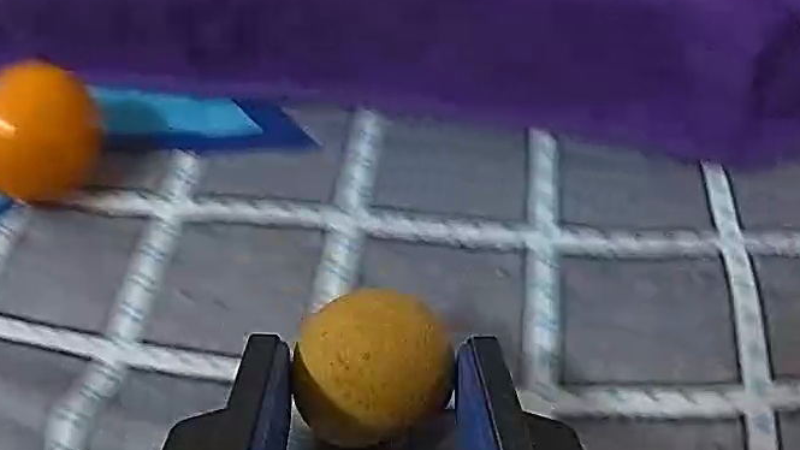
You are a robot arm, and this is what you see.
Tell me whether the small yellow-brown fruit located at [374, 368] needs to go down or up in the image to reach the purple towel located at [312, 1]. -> Up
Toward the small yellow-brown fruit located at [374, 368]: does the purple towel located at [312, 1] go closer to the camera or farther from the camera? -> Closer
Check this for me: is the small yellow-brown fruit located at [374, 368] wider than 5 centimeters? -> No
